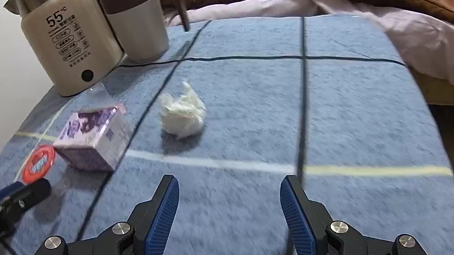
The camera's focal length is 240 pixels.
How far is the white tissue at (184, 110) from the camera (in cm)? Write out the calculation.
Actual size ~ 4.0 cm
Endpoints: (161, 123), (201, 101)
Size in pixels = sqrt((201 - 161)**2 + (123 - 101)**2) = 46 px
Distance = focal length * actual size / size in pixels = 240 * 4.0 / 46 = 20.9 cm
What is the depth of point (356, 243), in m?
0.066
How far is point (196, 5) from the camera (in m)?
0.572
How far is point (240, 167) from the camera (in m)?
0.183
